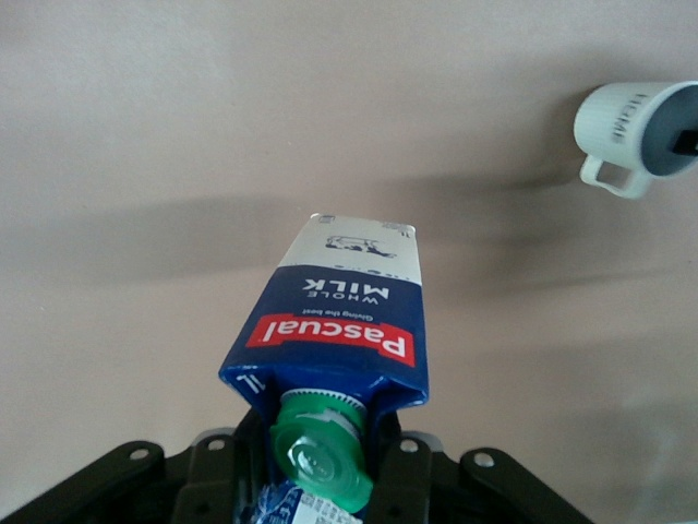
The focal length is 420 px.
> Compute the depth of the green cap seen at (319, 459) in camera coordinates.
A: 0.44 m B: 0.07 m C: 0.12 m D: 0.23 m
C
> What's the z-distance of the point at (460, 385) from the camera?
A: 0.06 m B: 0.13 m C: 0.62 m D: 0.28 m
C
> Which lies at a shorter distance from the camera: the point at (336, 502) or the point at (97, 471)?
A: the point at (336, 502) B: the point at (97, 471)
B
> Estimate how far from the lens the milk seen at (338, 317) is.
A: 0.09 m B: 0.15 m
B
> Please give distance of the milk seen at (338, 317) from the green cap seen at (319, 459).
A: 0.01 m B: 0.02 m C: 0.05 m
C
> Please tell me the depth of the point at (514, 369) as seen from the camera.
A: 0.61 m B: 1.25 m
A
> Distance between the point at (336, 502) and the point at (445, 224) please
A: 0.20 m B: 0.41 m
B
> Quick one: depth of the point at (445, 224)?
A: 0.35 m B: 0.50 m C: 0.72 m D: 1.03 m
B
